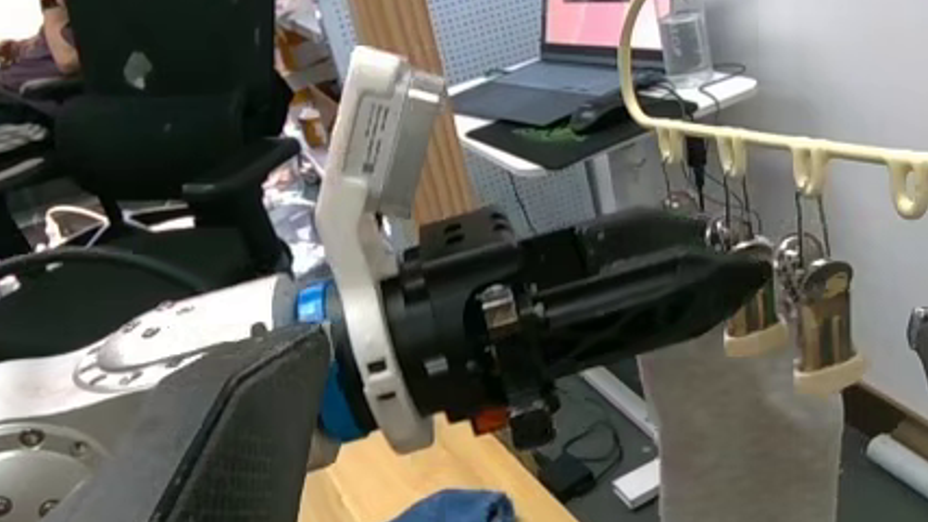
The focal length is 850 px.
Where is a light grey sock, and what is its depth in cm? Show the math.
Pixel: (750, 449)
Opposite edges: (660, 491), (837, 469)
Apparent span = √((837 - 660)² + (491 - 469)²) = 178 px
Physical span ≈ 7.8 cm
Distance from the camera = focal length · physical span / apparent span = 850 · 7.8 / 178 = 37.2 cm
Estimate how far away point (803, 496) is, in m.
0.37
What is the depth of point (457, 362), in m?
0.25
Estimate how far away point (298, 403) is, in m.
0.10
